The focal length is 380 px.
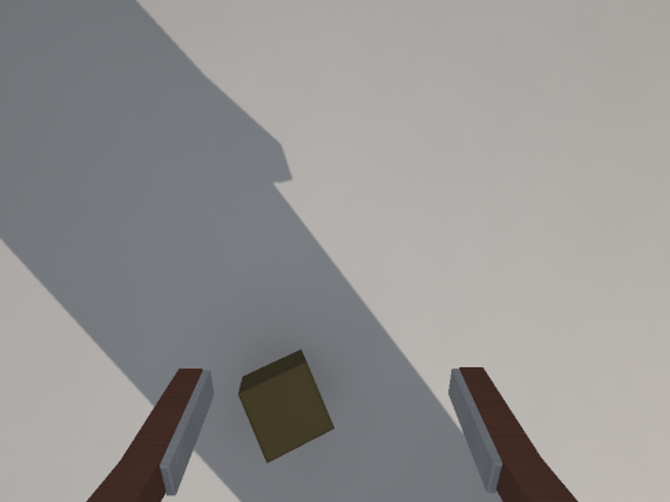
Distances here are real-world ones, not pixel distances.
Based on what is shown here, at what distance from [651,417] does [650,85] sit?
0.17 meters

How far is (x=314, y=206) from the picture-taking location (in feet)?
0.55

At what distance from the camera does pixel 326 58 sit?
0.17 m

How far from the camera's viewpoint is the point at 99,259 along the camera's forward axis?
15.1 cm

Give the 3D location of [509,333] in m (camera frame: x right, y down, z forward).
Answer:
(0.082, 0.039, 0.179)

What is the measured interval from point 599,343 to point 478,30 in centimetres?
16.4

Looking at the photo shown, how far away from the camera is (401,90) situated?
178mm

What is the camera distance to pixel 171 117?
0.522 ft

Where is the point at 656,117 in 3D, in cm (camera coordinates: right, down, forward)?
(17.1, -7.1, 20.2)

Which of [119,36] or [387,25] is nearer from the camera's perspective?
[119,36]

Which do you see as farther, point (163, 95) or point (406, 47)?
point (406, 47)

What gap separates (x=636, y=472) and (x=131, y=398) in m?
0.23

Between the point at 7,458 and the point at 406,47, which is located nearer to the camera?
the point at 7,458

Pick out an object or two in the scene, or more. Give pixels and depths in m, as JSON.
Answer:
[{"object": "cube", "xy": [284, 406], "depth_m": 0.134}]

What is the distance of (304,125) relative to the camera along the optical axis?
0.17 metres

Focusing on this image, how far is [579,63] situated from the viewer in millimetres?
196

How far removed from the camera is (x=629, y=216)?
19.5cm

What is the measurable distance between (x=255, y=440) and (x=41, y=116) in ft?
0.51
